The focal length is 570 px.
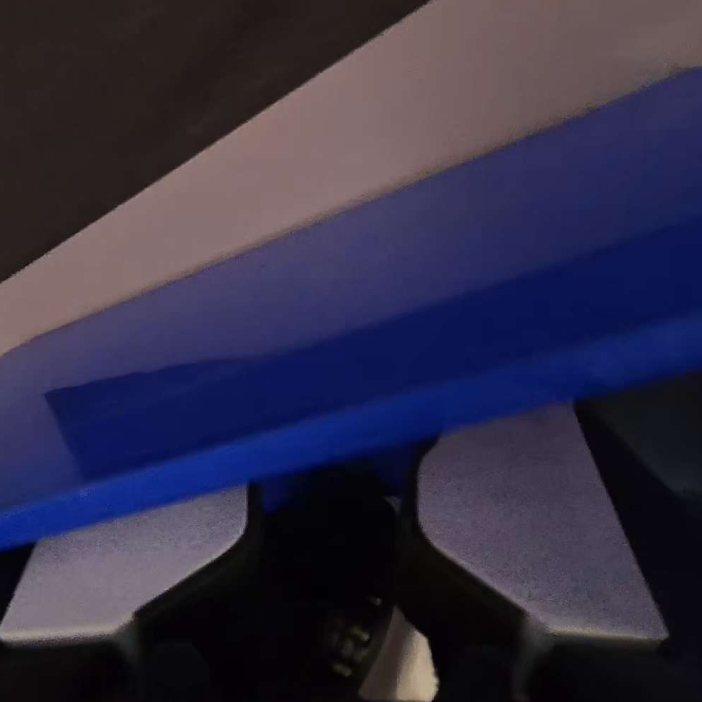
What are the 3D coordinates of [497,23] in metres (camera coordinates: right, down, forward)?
(0.029, -0.066, 0.117)

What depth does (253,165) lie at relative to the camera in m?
0.134

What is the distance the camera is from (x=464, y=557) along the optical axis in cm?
6.9

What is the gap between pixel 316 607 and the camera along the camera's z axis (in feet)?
0.484

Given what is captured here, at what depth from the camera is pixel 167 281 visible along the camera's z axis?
15.1 centimetres

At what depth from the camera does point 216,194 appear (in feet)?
0.454

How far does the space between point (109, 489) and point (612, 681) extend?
0.176 ft

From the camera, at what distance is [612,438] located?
0.087 m

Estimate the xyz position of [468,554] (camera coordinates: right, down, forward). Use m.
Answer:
(0.014, 0.025, 0.070)

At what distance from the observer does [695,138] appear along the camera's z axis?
0.074 metres

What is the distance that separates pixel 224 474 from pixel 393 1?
0.345 ft

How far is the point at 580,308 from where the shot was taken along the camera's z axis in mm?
45

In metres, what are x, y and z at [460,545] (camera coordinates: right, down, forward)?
(0.013, 0.024, 0.071)

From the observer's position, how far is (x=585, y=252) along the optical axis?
0.178 ft
